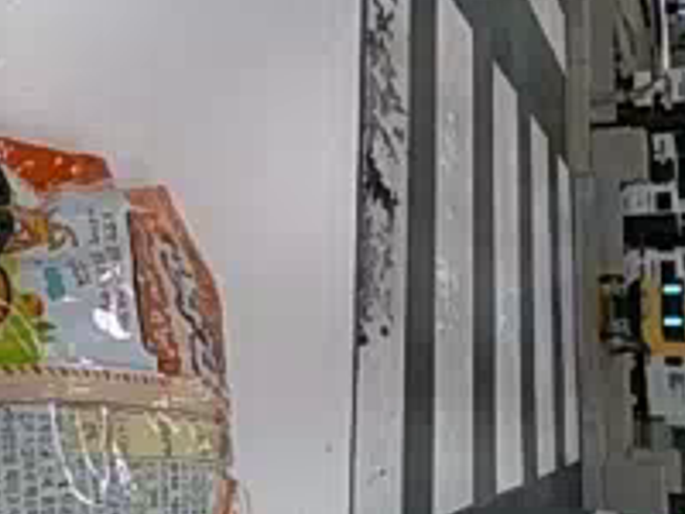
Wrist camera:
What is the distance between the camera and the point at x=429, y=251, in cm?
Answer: Roughly 303.0 cm
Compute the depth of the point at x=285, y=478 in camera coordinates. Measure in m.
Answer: Roughly 0.431 m
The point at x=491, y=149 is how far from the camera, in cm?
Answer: Roughly 401.8 cm
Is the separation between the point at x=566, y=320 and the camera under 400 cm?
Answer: No
